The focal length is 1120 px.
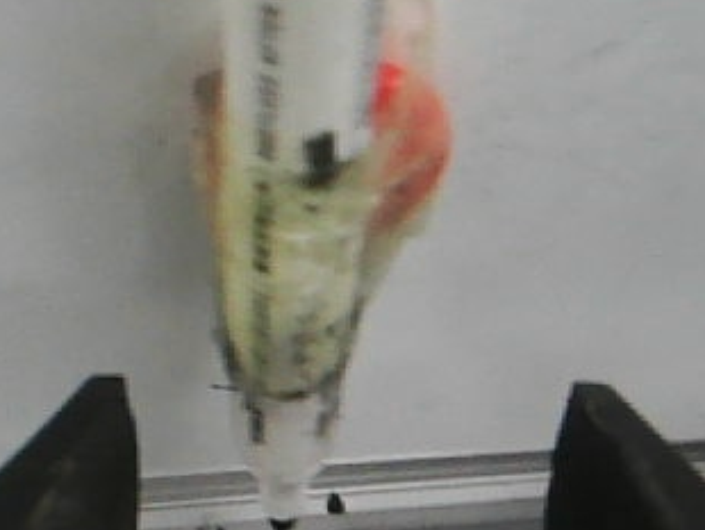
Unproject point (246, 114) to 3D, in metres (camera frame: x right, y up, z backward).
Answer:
(-0.011, 0.016, -0.117)

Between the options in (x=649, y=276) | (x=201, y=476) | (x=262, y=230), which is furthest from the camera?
(x=201, y=476)

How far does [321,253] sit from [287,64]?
2.3 cm

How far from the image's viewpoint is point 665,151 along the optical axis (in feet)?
0.498

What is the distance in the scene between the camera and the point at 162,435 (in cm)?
18.7

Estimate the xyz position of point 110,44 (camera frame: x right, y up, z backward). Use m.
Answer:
(-0.027, 0.025, -0.124)

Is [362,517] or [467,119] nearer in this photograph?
[467,119]

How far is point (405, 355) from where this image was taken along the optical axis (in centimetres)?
18.0

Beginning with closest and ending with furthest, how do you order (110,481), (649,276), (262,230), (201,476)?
(110,481) → (262,230) → (649,276) → (201,476)

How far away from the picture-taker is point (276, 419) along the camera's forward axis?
5.75 inches

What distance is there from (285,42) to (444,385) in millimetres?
93

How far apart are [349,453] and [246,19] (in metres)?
0.108

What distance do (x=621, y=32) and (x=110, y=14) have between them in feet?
0.199

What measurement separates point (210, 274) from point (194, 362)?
2.1cm

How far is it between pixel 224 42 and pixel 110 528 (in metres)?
0.050

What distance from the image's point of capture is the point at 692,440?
218 millimetres

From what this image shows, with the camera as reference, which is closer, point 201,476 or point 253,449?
point 253,449

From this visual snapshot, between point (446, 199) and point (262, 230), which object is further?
point (446, 199)

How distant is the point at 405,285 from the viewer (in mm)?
166

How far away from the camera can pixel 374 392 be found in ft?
0.613

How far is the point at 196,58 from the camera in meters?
0.127

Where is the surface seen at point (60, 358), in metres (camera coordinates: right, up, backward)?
(-0.043, -0.013, -0.166)

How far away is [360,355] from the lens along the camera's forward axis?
17.8 centimetres
